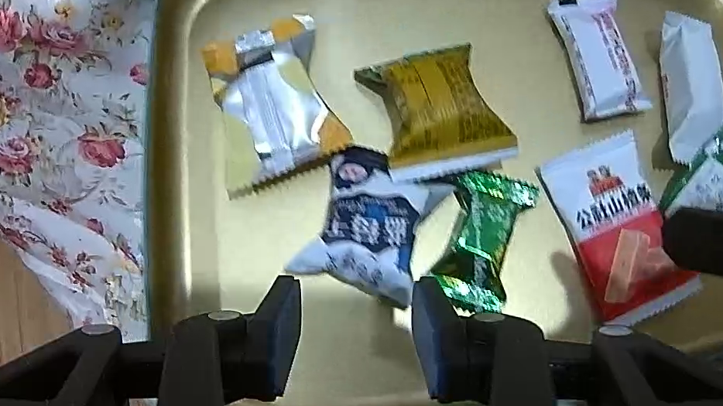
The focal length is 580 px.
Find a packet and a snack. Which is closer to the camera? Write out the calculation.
Packet: pixel (609, 86), depth ≈ 24.4 cm
Snack: pixel (446, 131), depth ≈ 21.8 cm
Compare the depths: 21.8 < 24.4
Answer: snack
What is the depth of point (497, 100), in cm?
25.5
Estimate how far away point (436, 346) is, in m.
0.102
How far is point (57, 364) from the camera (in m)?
0.080
